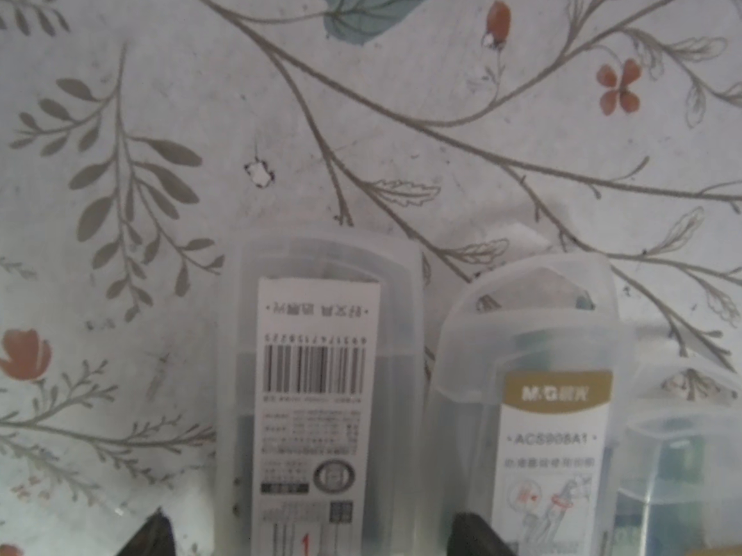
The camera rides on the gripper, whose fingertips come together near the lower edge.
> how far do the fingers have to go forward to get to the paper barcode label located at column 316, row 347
1.5 centimeters
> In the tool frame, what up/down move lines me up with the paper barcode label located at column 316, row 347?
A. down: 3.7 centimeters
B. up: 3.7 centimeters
B. up: 3.7 centimeters
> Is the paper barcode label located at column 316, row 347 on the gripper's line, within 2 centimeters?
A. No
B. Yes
A. No
